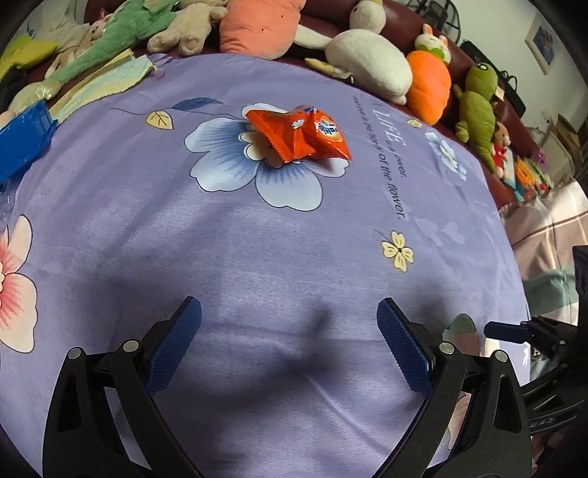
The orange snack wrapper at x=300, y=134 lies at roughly eighteen centimetres from the camera.
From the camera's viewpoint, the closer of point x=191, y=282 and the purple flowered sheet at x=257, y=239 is point x=191, y=282.
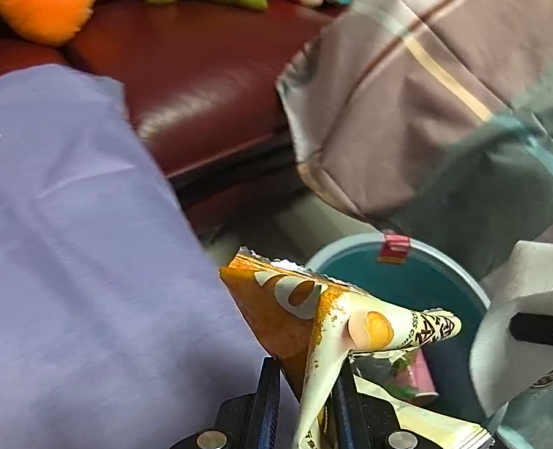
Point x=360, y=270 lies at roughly thirty-nine centimetres from the camera.
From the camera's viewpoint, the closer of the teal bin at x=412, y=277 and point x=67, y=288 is point x=67, y=288.
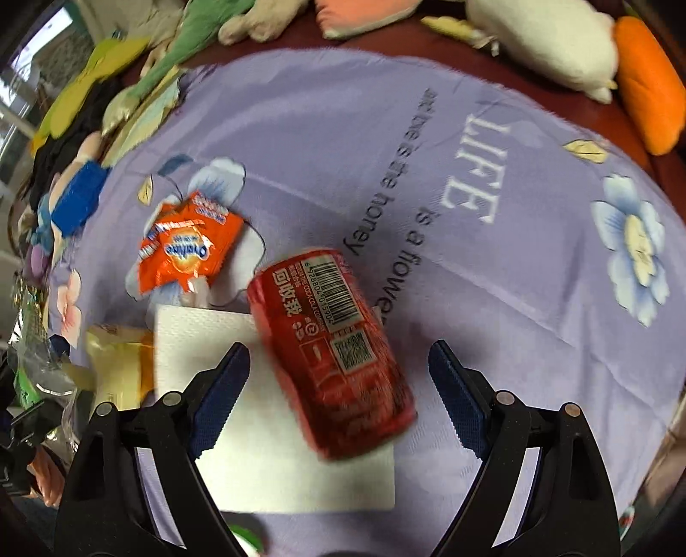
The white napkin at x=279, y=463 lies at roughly twelve centimetres from the camera.
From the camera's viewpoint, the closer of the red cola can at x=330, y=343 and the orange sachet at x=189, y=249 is the red cola can.
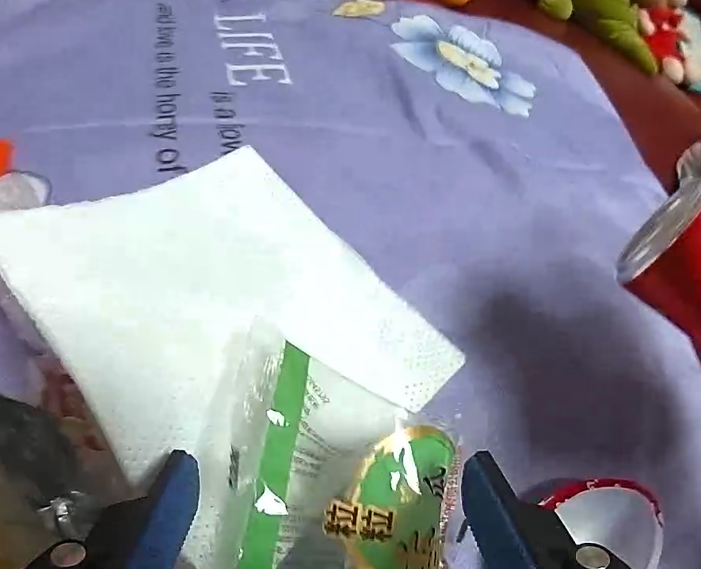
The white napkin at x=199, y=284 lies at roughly sixteen centimetres from the camera.
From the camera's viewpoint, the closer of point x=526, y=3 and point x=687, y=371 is point x=687, y=371.
